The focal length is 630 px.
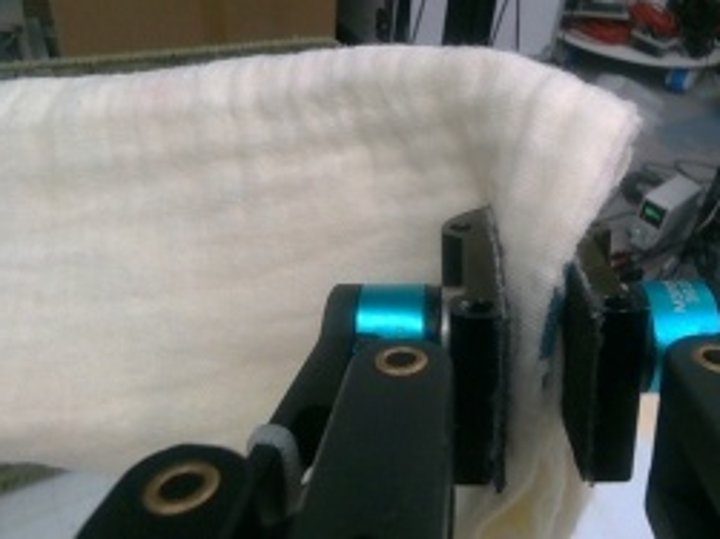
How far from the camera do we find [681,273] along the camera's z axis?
159.8 cm

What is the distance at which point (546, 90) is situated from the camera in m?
0.095

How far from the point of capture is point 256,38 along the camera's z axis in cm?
189.2

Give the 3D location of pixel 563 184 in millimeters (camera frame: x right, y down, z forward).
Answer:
(31, -13, 91)

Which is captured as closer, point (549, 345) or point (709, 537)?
point (709, 537)

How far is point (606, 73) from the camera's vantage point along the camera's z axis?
2.607m

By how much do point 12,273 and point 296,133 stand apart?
88mm

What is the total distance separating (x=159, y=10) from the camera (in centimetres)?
173.0

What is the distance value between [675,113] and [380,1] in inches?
51.03

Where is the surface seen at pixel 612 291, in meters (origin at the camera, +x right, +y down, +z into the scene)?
(0.032, 0.003, 0.076)

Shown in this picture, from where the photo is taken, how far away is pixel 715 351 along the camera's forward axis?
66 millimetres

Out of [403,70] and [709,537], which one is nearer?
[709,537]

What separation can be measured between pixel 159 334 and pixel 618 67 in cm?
291.7

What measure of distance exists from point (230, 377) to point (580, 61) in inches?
113.26

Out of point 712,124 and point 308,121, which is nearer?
point 308,121

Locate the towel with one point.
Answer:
[176,239]

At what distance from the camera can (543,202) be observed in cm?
9.2

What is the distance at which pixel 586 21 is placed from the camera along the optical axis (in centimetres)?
263.3
